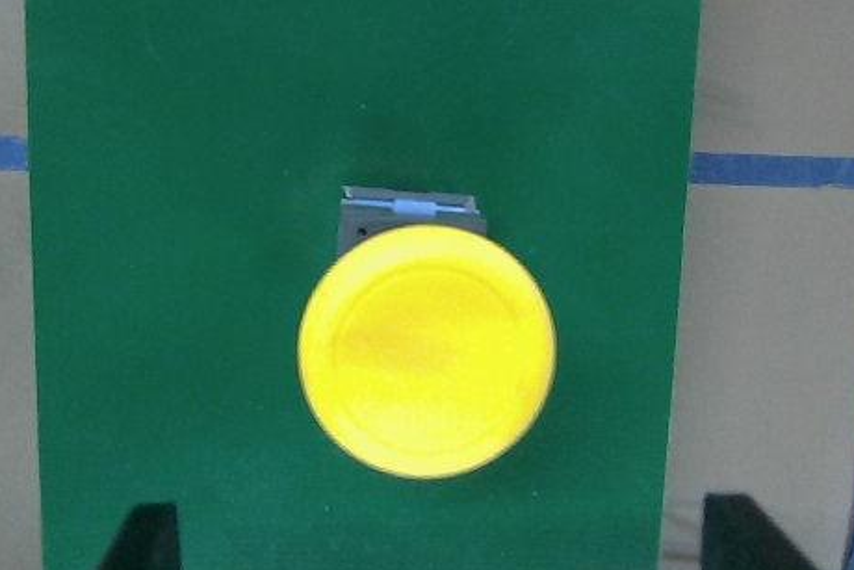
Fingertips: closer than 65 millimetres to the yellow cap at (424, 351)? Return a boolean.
true
